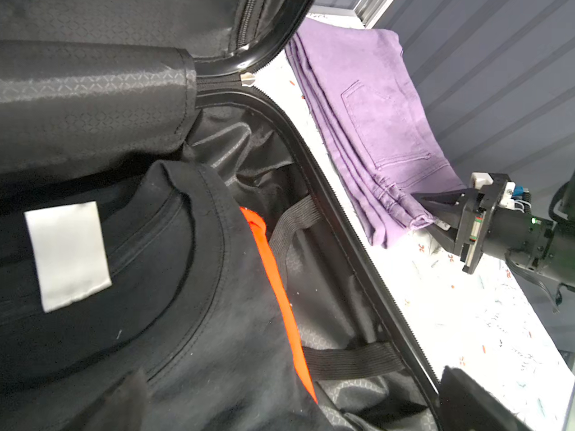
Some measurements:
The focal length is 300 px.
Suppose a half-photo thumbnail must include the luggage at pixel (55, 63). Which half, right or left, should it show?
Answer: Left
On a round trip from its current spot to the luggage and back, does the gripper's outbound leg head left in the camera view?
Answer: Yes
If paint floods the photo upward from the bottom, does the white neck tag at pixel (64, 229) stay clear of it longer than the luggage?
Answer: No
If something struck the cloth at pixel (389, 159) on its right as seen in the photo, would the cloth at pixel (389, 159) move toward the edge or the middle of the frame?
Answer: The middle
Reading the image from its top edge downward, does the white neck tag at pixel (64, 229) come before the luggage?
Answer: No
